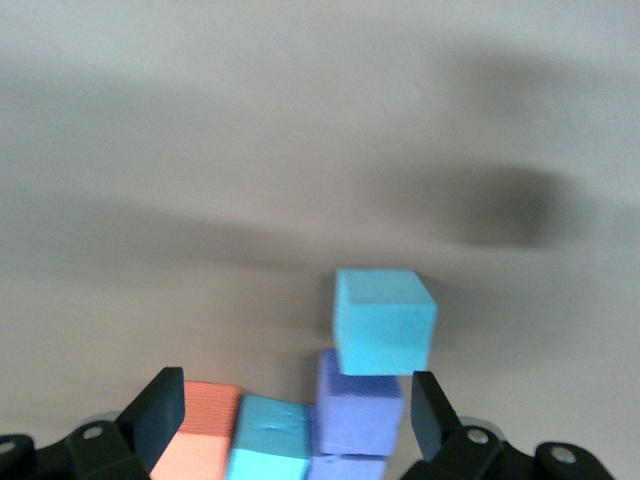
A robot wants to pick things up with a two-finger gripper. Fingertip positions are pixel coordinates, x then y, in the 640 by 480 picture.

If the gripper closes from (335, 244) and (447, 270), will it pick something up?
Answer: No

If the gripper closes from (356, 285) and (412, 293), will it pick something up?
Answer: No

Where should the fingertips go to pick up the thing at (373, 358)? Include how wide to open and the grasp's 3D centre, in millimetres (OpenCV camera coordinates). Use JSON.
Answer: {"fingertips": [[340, 357], [423, 275]], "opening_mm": 90, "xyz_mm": [43, 55, 289]}

